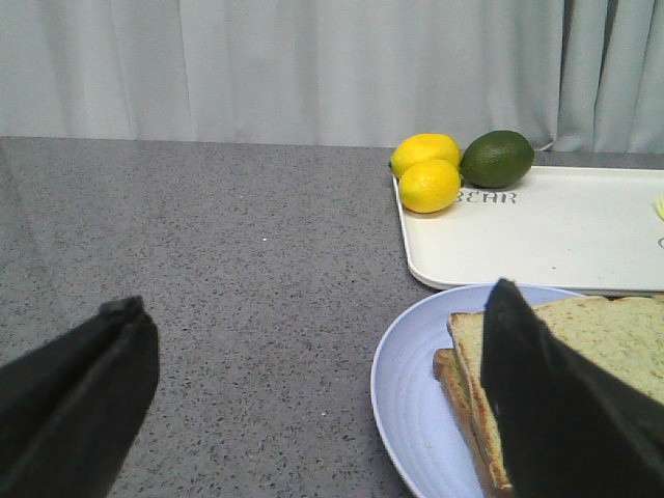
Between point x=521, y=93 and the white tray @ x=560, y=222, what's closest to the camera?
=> The nearer one is the white tray @ x=560, y=222.
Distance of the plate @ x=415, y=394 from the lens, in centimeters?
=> 33.1 cm.
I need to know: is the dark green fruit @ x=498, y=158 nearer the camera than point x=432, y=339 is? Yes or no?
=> no
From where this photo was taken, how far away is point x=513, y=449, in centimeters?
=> The camera is 9.4 cm from point x=513, y=449.
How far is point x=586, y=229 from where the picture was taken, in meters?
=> That's 0.534 m.
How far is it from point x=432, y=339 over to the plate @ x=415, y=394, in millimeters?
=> Best guess: 48 mm.
